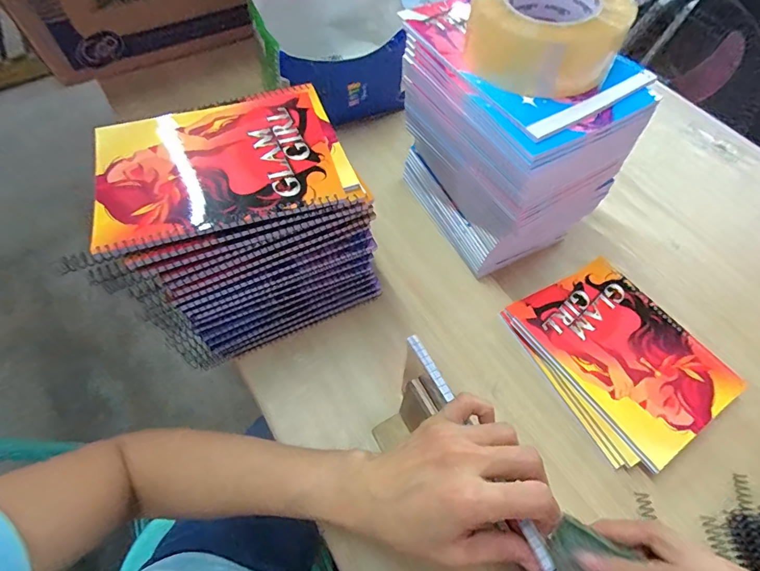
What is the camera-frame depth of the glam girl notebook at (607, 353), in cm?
45.3
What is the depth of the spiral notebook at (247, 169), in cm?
36.7
